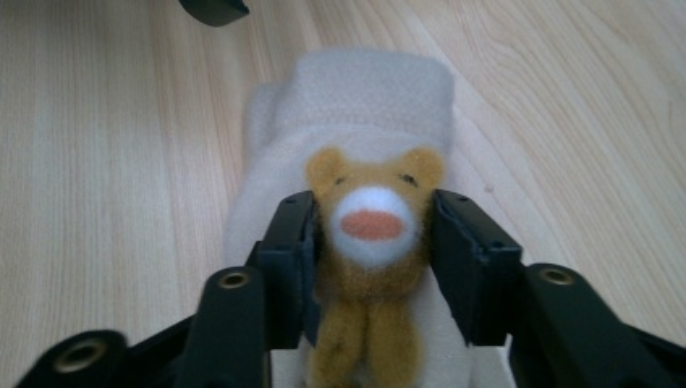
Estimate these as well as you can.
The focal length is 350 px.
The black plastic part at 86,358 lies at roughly 2.4 inches from the camera.
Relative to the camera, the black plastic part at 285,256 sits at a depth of 3.2 inches.
